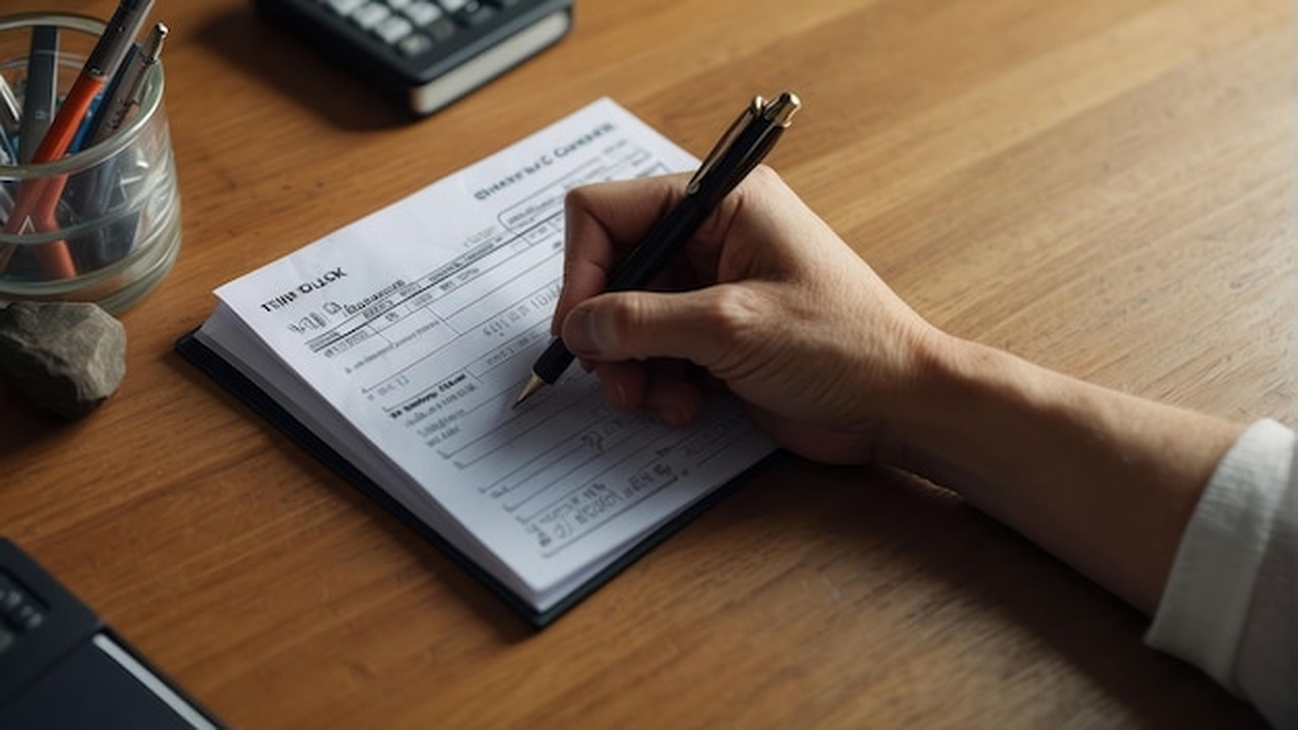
Estimate the depth separation of the spot at (1255, 63) relative to the shirt cuff at (1224, 554). Round it. Don't use digits. Ten inches
camera to the pen at (685, 212) distance pls
Round it. Don't use digits. Thirty-one inches
Where along the depth axis is the pen clip at (724, 144), counting from the camera? Round it. Don't use digits. Thirty-one inches
How far is it from the pen clip at (724, 144) over to the shirt cuff at (1224, 554)? Round it. Don't use digits. Eight inches
